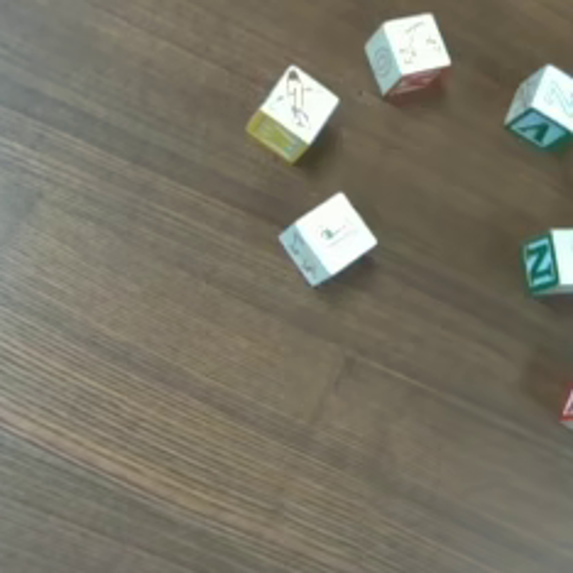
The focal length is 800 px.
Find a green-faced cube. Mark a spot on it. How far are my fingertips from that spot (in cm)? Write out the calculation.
Where the fingertips would meet: pixel (277, 518), depth ≈ 9.5 cm
Green-faced cube: pixel (564, 255), depth ≈ 40.3 cm
Forward = object depth − fingertip depth = 40.3 − 9.5 = 30.8 cm
Right of the fingertips ≈ 14.3 cm
Down from the fingertips ≈ -2.4 cm
Total distance = √(forward² + right² + down²) = √(30.8² + 14.3² + (-2.4)²) = 34.0 cm
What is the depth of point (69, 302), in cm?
35.7
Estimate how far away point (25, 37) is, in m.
0.384
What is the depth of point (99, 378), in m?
0.353
